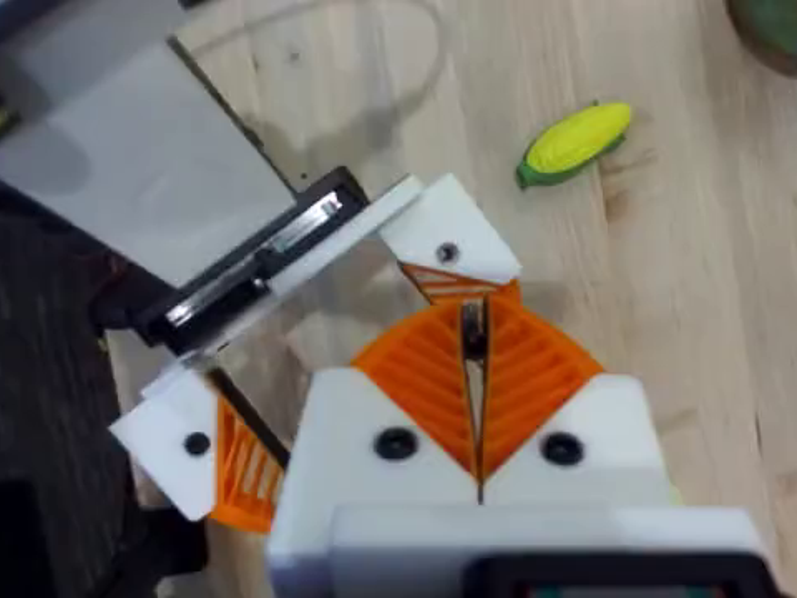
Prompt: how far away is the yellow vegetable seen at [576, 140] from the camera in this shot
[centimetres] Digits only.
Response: 40.9

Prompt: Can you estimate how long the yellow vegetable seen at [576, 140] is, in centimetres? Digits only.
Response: 9.0

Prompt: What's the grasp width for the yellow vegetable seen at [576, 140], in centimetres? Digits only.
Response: 3.6

